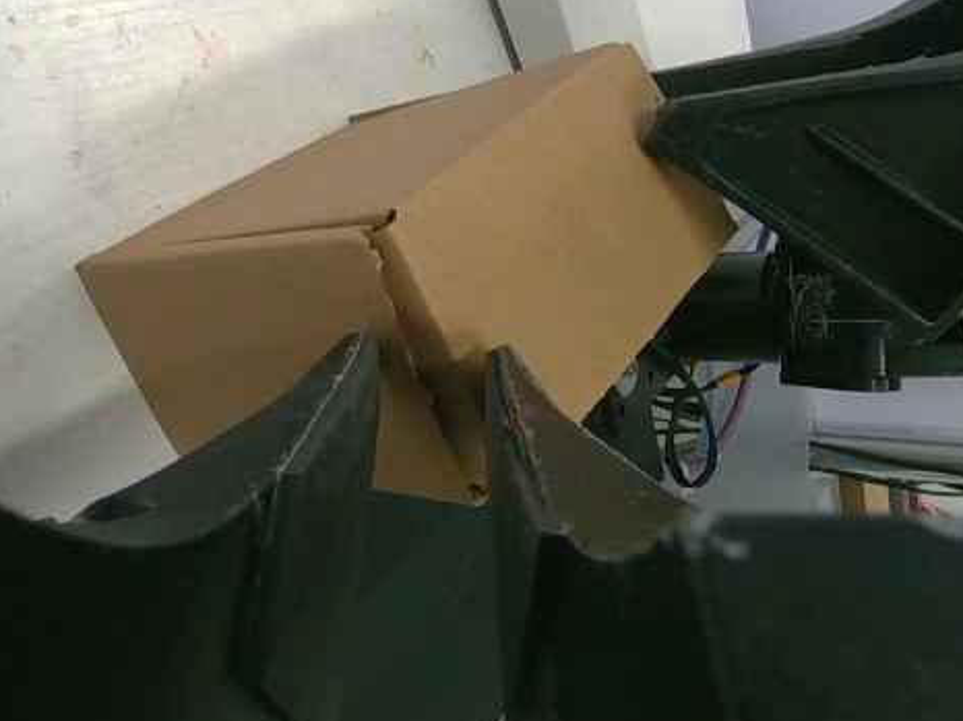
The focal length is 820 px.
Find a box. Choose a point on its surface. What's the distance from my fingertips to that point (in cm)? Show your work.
Where the fingertips would meet: pixel (426, 359), depth ≈ 14.9 cm
Box: pixel (420, 246), depth ≈ 14.2 cm
Forward = object depth − fingertip depth = 14.2 − 14.9 = -0.7 cm
Right of the fingertips ≈ -0.1 cm
Down from the fingertips ≈ -2.0 cm
Total distance = √(forward² + right² + down²) = √((-0.7)² + (-0.1)² + (-2.0)²) = 2.1 cm
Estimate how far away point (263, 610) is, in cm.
6.6
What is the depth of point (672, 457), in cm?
46.9
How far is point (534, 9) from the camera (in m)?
0.34
